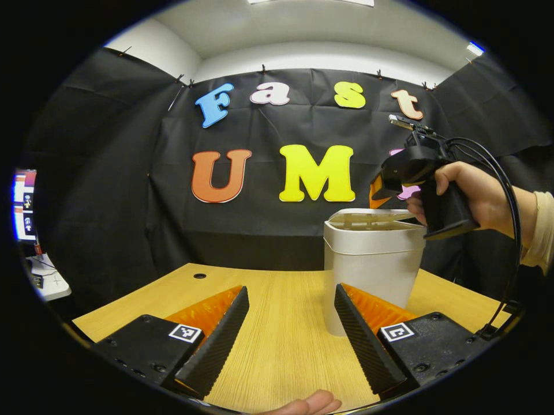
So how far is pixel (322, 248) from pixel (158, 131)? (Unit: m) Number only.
1.073
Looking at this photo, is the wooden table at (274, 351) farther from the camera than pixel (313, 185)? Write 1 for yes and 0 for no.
0
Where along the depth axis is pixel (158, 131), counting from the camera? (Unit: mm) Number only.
773
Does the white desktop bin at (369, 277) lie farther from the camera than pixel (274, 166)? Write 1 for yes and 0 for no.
0
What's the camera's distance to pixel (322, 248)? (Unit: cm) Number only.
71.9
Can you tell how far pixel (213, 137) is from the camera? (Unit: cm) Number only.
81.8
